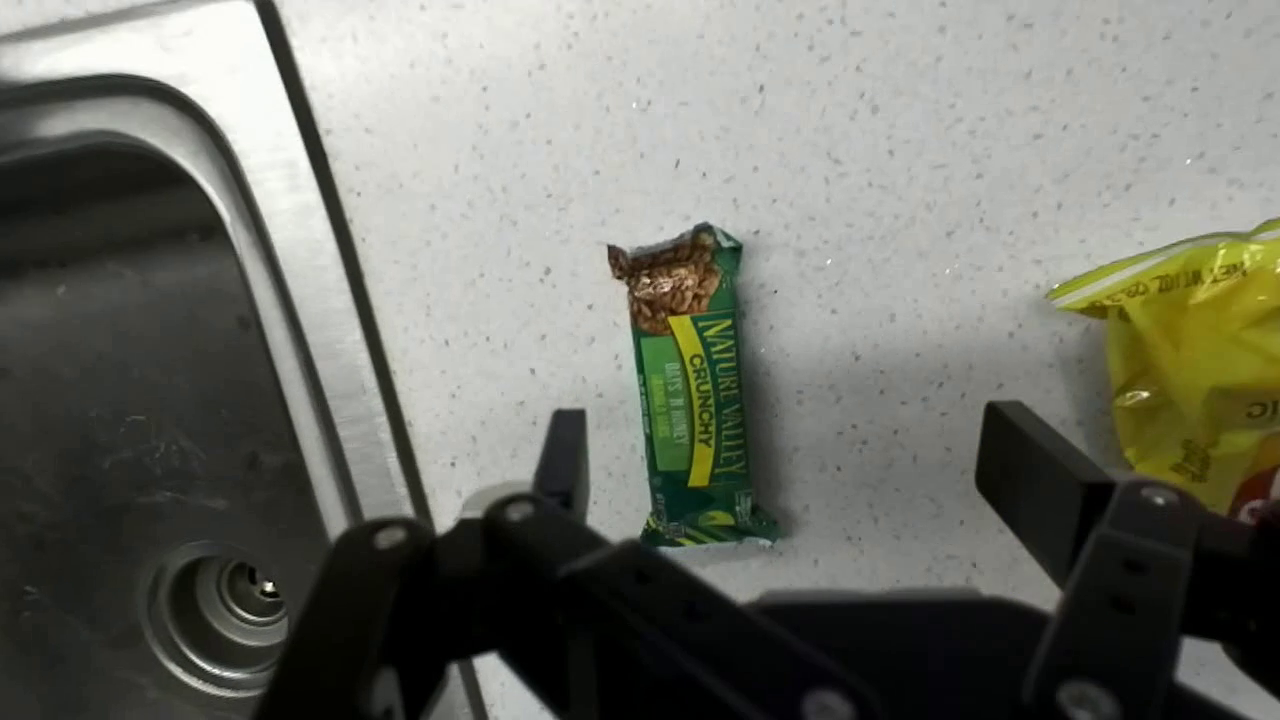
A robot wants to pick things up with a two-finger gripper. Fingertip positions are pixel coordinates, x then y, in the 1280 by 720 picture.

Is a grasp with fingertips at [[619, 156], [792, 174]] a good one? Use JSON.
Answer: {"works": false, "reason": "misses"}

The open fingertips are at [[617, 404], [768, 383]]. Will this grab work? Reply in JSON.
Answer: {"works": true}

